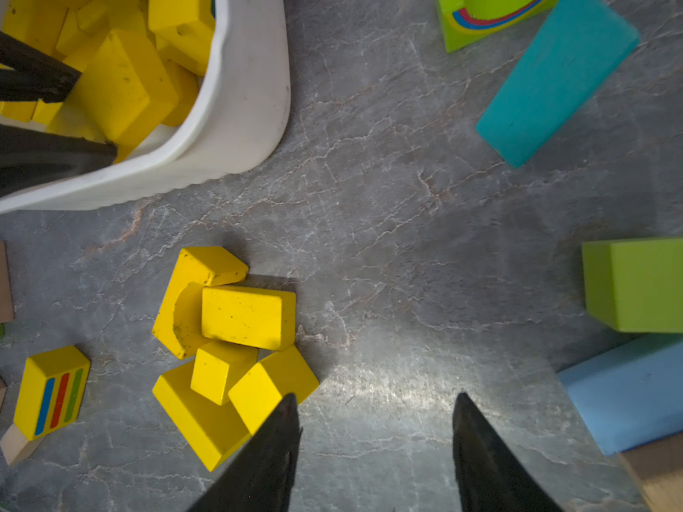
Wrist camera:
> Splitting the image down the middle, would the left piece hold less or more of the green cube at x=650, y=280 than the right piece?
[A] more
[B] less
[B] less
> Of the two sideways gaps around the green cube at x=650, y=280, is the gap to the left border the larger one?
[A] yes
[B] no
[A] yes
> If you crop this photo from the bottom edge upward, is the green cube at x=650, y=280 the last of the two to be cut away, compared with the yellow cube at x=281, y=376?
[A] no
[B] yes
[B] yes
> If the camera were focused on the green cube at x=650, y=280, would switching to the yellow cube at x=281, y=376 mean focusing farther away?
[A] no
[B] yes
[B] yes
